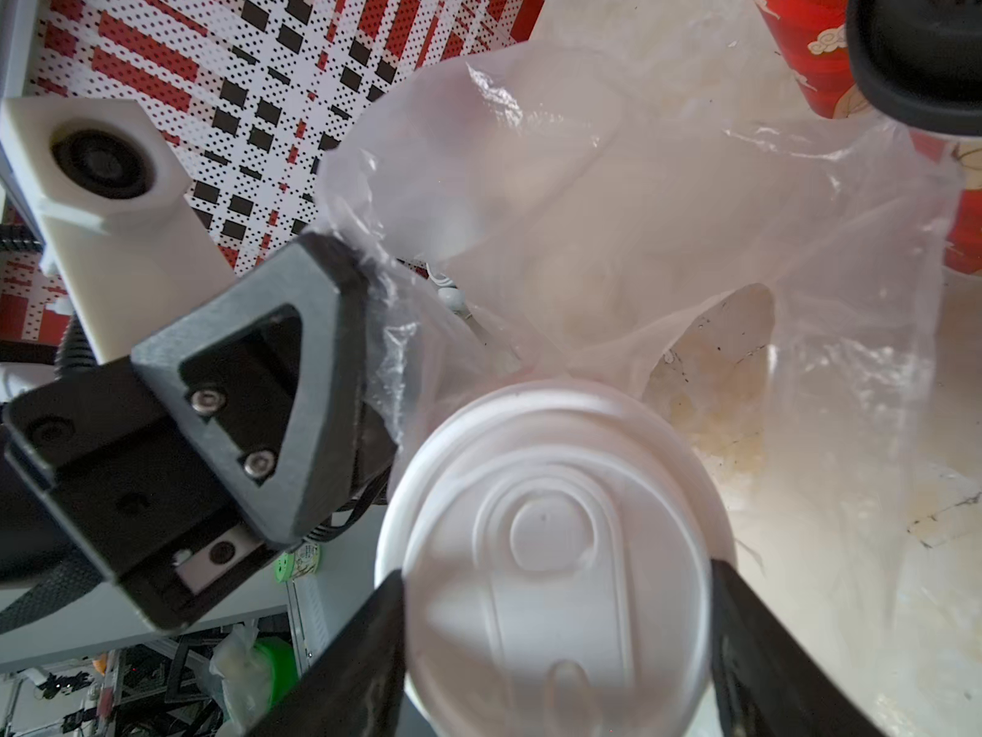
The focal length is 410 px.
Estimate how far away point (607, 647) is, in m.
0.088
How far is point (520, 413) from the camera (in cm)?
10.0
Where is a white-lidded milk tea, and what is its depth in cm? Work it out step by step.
Pixel: (554, 575)
Edge pixels: (378, 559), (711, 559)
Apparent span = 711 - 378 = 333 px
Actual span ~ 7.5 cm
Depth = focal length * actual span / apparent span = 410 * 7.5 / 333 = 9.2 cm
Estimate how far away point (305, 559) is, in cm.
71.0
